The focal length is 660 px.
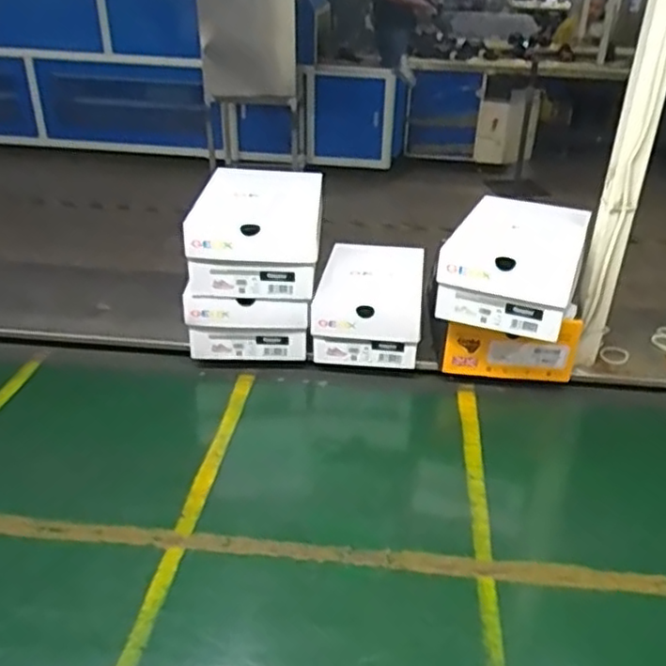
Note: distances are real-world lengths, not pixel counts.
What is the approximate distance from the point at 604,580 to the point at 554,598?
2.70 inches

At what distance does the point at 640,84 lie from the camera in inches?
33.78

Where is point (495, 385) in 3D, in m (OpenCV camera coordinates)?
(0.261, 0.085, 1.041)

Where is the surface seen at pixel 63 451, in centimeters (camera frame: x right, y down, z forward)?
(-38.7, 17.2, 96.9)

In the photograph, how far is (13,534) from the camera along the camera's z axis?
2.496 feet

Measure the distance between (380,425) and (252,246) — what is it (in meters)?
0.353

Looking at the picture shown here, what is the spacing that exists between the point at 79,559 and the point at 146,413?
330 millimetres

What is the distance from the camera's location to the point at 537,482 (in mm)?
1028

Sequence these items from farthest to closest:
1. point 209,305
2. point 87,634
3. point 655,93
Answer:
point 209,305
point 655,93
point 87,634

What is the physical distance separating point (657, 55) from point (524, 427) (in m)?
0.557

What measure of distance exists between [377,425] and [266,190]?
1.415 ft

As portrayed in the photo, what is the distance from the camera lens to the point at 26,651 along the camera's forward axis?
0.633m

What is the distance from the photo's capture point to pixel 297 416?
3.559ft

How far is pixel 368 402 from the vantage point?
1063 mm

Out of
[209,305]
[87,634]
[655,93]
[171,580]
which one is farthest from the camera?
[209,305]

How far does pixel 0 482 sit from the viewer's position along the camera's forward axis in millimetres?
911

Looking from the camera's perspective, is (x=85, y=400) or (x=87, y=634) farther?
(x=85, y=400)

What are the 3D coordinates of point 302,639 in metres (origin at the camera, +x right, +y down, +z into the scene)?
(-0.029, 0.304, 0.650)

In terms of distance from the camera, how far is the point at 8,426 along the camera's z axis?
949 millimetres

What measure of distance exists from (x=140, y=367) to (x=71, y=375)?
10.0 cm

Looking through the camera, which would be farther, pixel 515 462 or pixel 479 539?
pixel 515 462

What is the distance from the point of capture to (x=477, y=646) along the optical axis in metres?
0.638

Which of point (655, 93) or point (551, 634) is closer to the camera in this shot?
point (551, 634)
